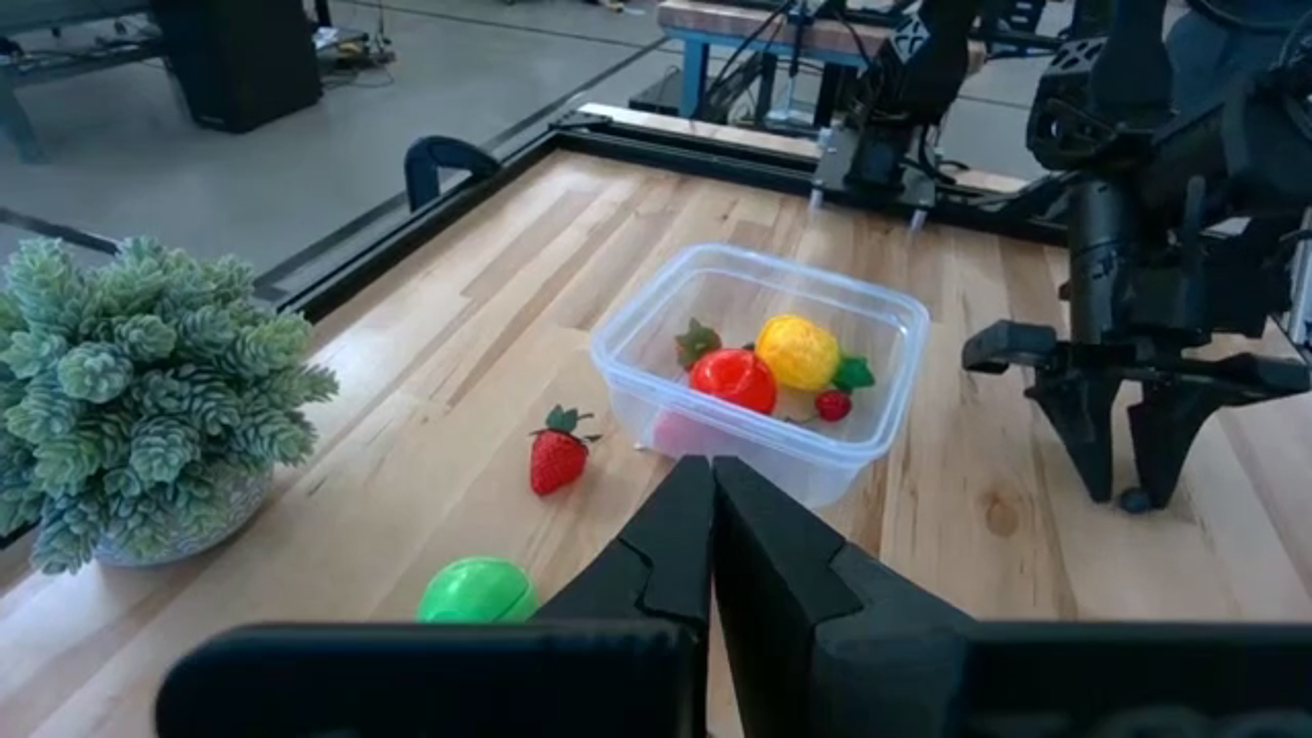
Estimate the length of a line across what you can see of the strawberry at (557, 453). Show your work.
Real size: about 5.3 cm
Edge pixels: (537, 493), (578, 413)
Size in the image = sqrt((578 - 537)^2 + (493 - 413)^2) = 90 px
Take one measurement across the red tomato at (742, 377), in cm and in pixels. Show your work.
Real size: about 4.9 cm
Edge pixels: (698, 361), (775, 389)
Size in the image = sqrt((775 - 698)^2 + (389 - 361)^2) = 82 px
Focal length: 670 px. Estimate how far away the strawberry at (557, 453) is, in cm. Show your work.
Distance = focal length * real size / size in the image = 670 * 5.3 / 90 = 39.5 cm
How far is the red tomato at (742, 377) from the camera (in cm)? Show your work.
Distance = focal length * real size / size in the image = 670 * 4.9 / 82 = 40.0 cm
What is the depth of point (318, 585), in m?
0.32
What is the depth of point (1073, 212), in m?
0.41
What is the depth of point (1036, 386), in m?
0.40
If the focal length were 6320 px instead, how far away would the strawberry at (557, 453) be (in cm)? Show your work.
Distance = focal length * real size / size in the image = 6320 * 5.3 / 90 = 372.2 cm
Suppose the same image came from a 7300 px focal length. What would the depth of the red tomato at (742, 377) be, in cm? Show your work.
Distance = focal length * real size / size in the image = 7300 * 4.9 / 82 = 436.2 cm
